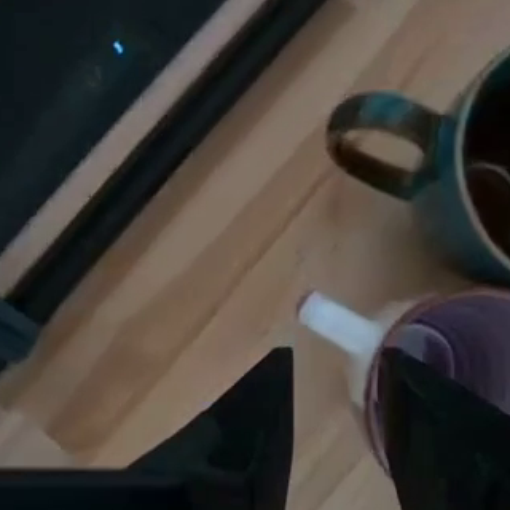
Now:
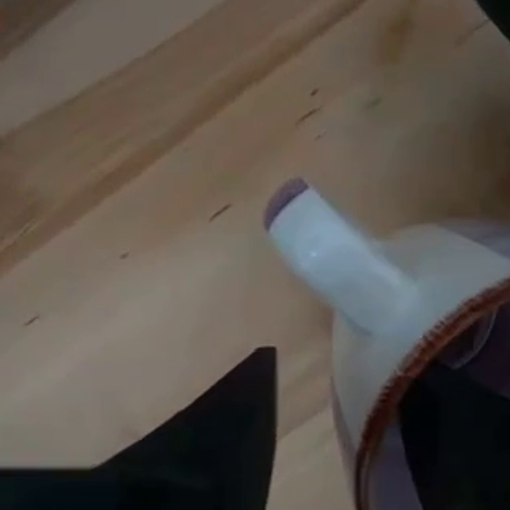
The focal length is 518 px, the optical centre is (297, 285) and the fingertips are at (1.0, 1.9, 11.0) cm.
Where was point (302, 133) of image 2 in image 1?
[299, 272]
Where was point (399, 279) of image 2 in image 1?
[365, 322]
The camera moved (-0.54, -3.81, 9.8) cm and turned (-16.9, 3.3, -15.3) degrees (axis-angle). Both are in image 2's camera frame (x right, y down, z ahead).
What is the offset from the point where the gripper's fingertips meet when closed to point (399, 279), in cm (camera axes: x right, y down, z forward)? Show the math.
Same point in image 1: (365, 322)
Lens distortion: small
Without the rotation = (365, 322) rotated by (16.9, -3.3, 15.3) degrees = (344, 182)
Parallax in y = 182 - 279 = -97 px
Pixels from centre = 182 - 285 = -103 px
Depth = (focal length × move down - pixels from centre × move ahead) / parallax = (518 × (-3.81) - (-103) × 9.8) / (-97) = (-1973.58 - (-1009.4)) / (-97) = -964.18 / (-97) = 9.9 cm
Right of the camera = (x - centre x) × depth / focal length = (399 - 297) × 9.9 / 518 = 1.9 cm
Down from the camera = (y - centre y) × depth / focal length = (279 - 285) × 9.9 / 518 = -0.1 cm
Offset = (right, down, depth) - fingertips = (1.9, -0.1, 9.9) - (1.0, 1.9, 11.0) = (0.9, -2.0, -1.1) cm
Between the fingers? no
